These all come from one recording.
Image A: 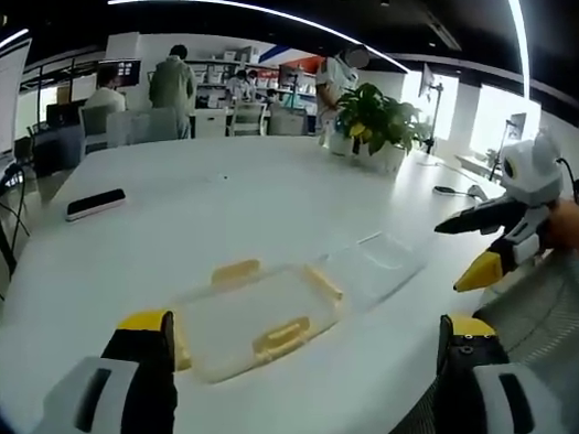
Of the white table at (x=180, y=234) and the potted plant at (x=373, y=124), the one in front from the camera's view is the white table.
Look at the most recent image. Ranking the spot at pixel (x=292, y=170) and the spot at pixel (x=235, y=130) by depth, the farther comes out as the spot at pixel (x=235, y=130).
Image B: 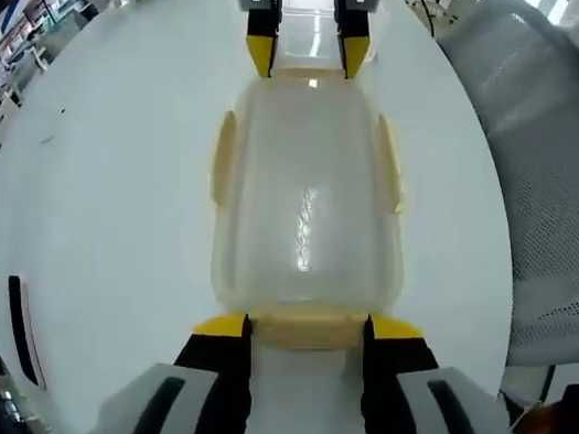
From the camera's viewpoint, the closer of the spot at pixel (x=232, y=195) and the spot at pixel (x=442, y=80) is the spot at pixel (x=232, y=195).
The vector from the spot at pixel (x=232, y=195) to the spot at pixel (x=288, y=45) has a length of 19.1 centimeters.
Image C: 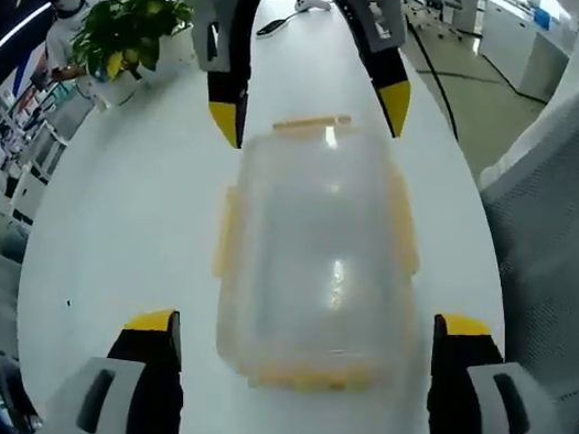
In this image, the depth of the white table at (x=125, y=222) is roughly 28.1 centimeters.
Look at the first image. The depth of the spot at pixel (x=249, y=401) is 14.9 centimeters.
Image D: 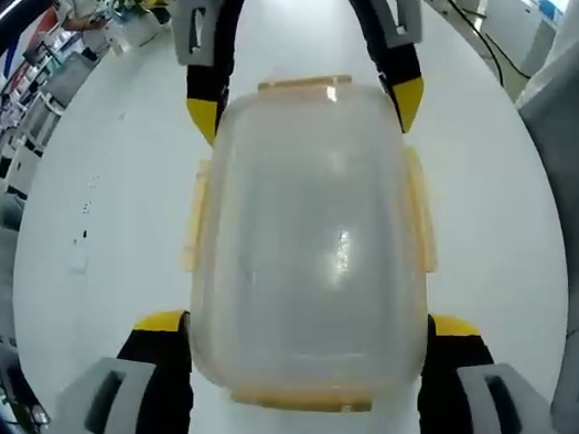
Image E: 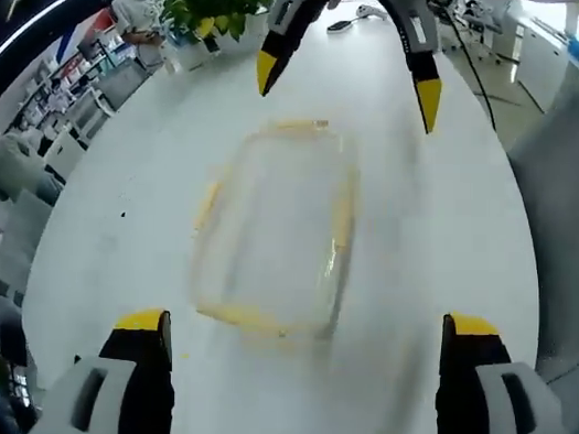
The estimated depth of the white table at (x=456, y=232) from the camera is 19.1 centimeters.
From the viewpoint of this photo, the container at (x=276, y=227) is 24.8 centimeters away.
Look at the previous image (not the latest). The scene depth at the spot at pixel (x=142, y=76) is 35.1 centimeters.
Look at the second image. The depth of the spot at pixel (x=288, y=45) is 20.9 centimeters.
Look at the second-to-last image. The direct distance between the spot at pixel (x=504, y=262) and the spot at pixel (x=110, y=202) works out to 43.4 centimeters.
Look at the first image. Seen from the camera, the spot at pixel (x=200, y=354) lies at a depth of 18.2 centimeters.
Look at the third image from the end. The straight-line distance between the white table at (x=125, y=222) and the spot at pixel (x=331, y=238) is 29.0 centimeters.
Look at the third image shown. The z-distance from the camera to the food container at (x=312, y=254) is 20.1 centimeters.
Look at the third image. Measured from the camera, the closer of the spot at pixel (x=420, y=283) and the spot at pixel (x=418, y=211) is the spot at pixel (x=420, y=283).
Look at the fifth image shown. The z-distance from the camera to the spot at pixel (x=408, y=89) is 31.8 centimeters.
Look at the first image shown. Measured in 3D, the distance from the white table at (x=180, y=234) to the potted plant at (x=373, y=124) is 73.2 centimeters.
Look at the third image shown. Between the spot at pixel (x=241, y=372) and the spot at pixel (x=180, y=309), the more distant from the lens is the spot at pixel (x=180, y=309).
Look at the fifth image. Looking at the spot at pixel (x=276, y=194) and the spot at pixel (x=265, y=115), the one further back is the spot at pixel (x=265, y=115).
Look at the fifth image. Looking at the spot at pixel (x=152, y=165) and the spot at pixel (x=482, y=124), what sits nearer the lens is the spot at pixel (x=482, y=124).
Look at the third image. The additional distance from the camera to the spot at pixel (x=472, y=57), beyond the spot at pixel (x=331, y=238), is 130.8 centimeters.
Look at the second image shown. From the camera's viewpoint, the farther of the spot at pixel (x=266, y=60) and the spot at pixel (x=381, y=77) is the spot at pixel (x=381, y=77).
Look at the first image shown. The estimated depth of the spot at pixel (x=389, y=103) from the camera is 74.7 centimeters.
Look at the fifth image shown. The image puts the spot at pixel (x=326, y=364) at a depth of 16.8 centimeters.
